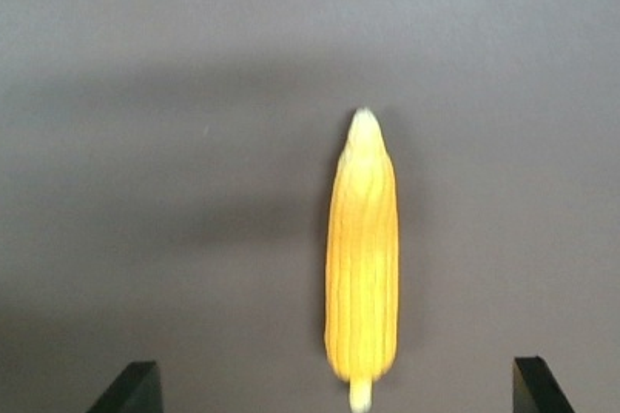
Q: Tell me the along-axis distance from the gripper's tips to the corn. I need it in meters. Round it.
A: 0.21 m.
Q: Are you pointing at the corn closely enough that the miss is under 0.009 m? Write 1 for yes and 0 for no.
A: 0
